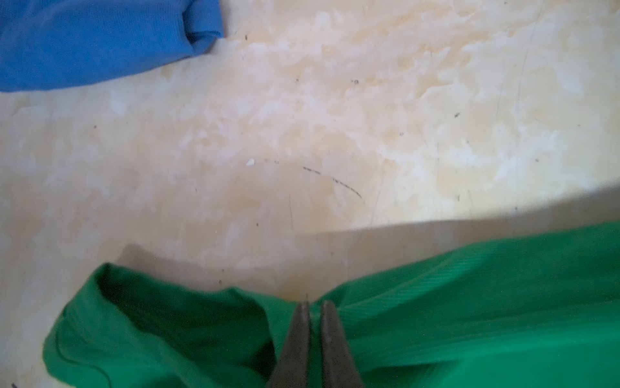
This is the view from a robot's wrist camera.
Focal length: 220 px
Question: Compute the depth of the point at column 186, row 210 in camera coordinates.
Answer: 16.7 cm.

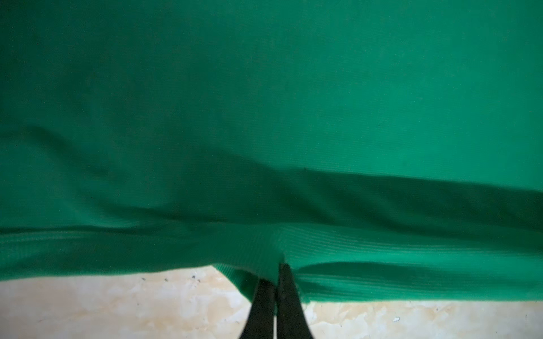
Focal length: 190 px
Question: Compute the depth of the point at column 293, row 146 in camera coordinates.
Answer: 13.0 cm.

